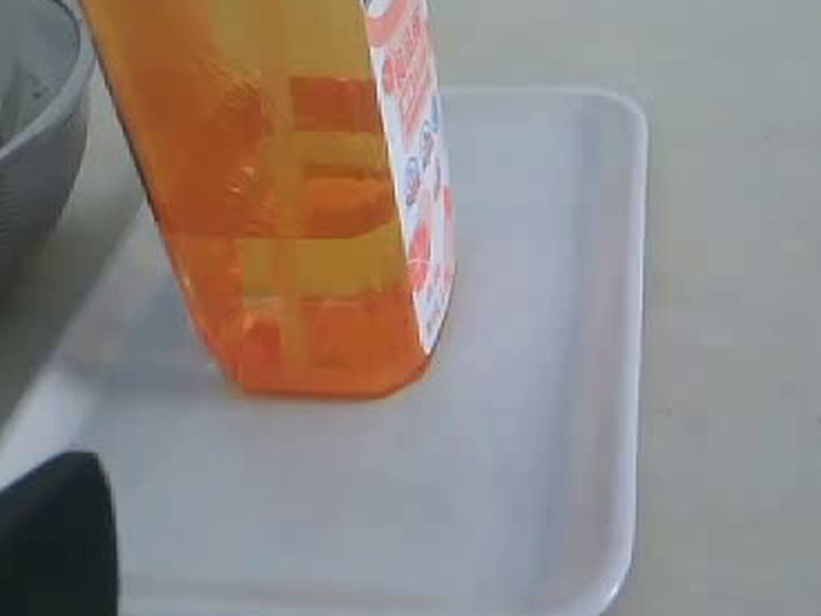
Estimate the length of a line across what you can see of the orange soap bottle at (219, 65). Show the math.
True span ≈ 9.1 cm
Edges: (107, 84), (426, 31)
Span in pixels = sqrt((426 - 107)^2 + (84 - 31)^2) = 323 px
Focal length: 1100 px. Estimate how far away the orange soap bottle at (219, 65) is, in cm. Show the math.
Depth = focal length * true span / span in pixels = 1100 * 9.1 / 323 = 31.0 cm
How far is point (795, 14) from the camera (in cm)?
55.2
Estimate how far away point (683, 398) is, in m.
0.352
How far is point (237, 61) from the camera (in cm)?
28.5
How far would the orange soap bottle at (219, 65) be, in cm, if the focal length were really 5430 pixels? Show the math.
Depth = focal length * true span / span in pixels = 5430 * 9.1 / 323 = 153.0 cm
